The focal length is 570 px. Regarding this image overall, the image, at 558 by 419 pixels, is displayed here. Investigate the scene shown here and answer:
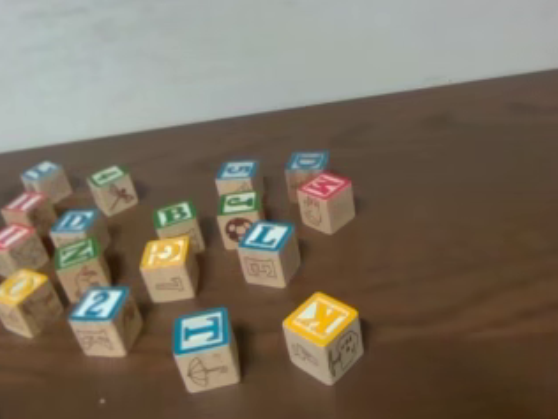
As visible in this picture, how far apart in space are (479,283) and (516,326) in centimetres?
3.8

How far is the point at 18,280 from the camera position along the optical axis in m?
0.378

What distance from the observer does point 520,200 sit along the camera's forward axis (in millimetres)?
408

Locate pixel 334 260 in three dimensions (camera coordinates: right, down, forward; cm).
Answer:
(3.7, 3.4, 38.8)

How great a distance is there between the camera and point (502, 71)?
0.591 metres

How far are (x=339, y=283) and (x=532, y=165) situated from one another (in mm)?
193

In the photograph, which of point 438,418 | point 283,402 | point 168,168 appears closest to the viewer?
point 438,418

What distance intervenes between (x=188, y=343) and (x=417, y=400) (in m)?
0.119

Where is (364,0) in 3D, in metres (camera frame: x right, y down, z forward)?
(0.084, -0.204, 0.556)

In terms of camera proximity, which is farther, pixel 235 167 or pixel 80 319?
pixel 235 167

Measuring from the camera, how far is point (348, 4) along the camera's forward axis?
558mm

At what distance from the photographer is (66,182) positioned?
0.528 meters

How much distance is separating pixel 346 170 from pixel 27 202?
268 mm

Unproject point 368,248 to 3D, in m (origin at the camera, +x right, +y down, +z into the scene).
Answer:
(0.061, 0.026, 0.393)

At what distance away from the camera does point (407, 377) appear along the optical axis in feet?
0.974

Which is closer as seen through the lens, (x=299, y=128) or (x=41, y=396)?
(x=41, y=396)

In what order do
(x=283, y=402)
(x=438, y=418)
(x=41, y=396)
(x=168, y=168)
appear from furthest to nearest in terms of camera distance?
(x=168, y=168), (x=41, y=396), (x=283, y=402), (x=438, y=418)

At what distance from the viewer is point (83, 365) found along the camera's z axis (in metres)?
0.344

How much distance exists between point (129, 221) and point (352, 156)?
199 mm

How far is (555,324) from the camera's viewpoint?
1.015ft

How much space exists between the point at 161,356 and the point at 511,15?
46.2 cm

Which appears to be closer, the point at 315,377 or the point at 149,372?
the point at 315,377

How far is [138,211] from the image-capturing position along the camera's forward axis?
489 mm
